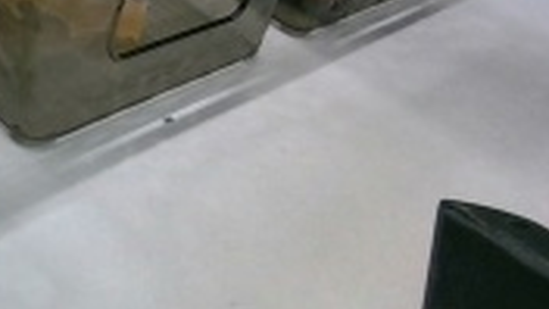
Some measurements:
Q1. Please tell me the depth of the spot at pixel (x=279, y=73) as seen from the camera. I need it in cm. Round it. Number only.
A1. 35

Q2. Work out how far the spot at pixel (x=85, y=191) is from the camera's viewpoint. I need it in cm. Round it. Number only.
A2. 24

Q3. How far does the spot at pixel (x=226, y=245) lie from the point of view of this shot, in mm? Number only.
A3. 246

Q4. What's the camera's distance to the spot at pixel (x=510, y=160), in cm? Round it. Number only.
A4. 35

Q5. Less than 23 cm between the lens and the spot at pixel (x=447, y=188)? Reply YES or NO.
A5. NO

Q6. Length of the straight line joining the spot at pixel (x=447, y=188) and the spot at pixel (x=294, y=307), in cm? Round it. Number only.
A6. 11

